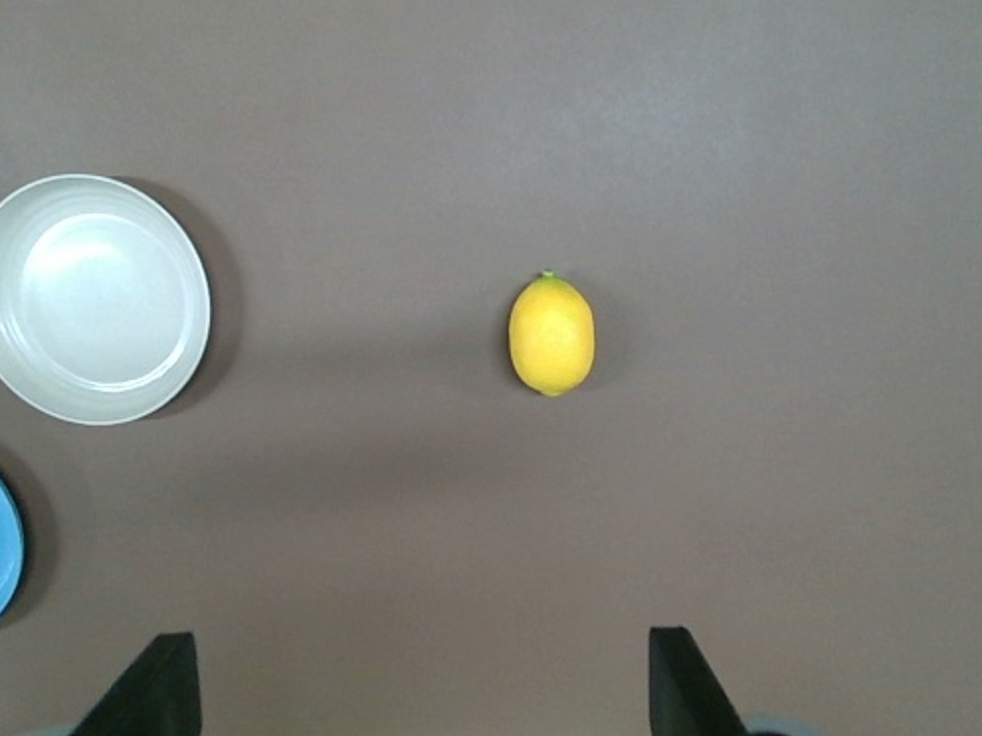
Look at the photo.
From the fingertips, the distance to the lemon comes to 0.402 m.
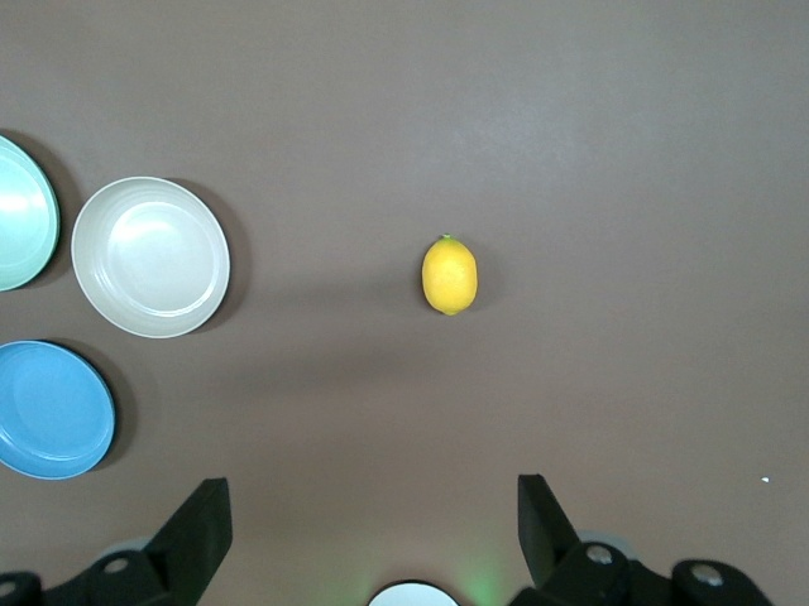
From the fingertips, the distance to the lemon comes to 0.397 m.
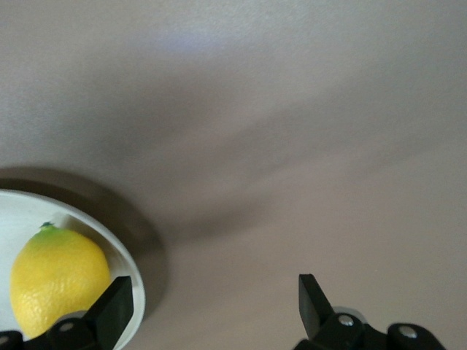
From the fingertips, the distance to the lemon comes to 0.109 m.
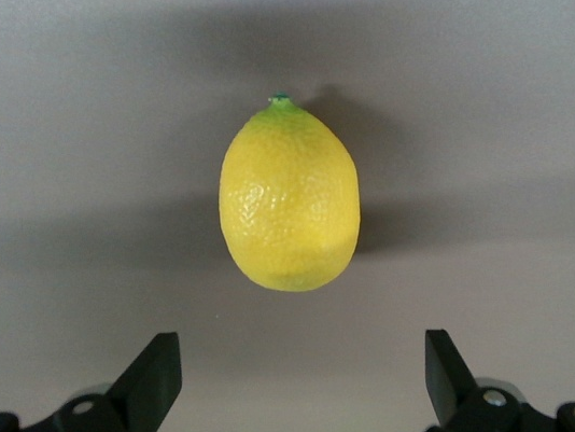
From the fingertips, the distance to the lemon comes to 0.058 m.
